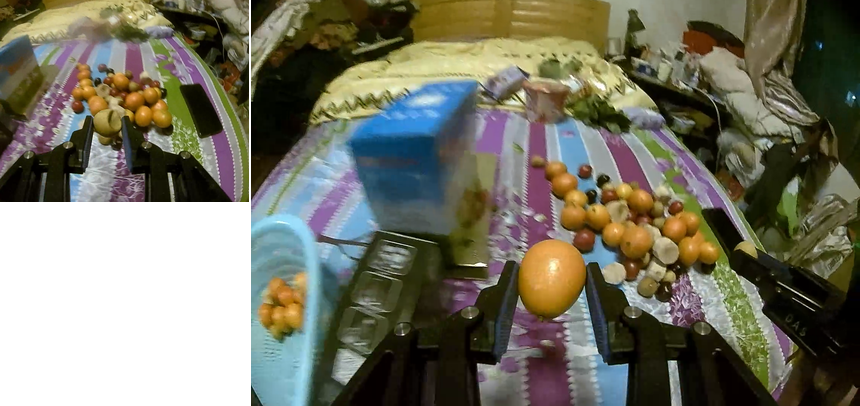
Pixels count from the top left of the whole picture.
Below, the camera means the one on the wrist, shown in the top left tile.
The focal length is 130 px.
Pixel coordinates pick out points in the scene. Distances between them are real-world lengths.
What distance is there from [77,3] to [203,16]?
1364mm

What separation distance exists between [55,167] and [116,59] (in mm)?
456

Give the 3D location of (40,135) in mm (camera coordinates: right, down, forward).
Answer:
(-194, 86, 255)

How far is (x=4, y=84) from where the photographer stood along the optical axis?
0.662ft

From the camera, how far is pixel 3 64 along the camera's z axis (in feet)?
0.63

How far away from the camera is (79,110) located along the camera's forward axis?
301mm

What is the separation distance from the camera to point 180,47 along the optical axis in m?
0.52

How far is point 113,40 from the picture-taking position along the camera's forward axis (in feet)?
2.00

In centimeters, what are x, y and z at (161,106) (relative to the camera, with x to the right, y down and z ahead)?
(7.8, 1.2, 27.0)

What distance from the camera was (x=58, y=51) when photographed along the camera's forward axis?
1.835ft

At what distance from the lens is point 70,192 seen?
0.577 feet

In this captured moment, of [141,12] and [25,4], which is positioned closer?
[141,12]

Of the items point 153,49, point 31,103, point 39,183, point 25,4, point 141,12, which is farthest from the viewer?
point 25,4

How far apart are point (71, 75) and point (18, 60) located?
0.654 ft

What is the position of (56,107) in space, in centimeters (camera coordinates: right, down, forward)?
(-17.9, 2.0, 31.4)

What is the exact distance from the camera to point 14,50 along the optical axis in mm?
218

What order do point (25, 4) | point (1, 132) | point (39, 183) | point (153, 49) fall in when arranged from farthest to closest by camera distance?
point (25, 4)
point (153, 49)
point (1, 132)
point (39, 183)

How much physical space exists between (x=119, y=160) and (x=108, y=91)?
169mm

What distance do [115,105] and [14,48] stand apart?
0.29m

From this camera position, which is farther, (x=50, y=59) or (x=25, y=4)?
(x=25, y=4)

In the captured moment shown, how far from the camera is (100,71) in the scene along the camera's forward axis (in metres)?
0.42

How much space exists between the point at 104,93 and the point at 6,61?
0.26 meters

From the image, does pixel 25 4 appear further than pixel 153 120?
Yes
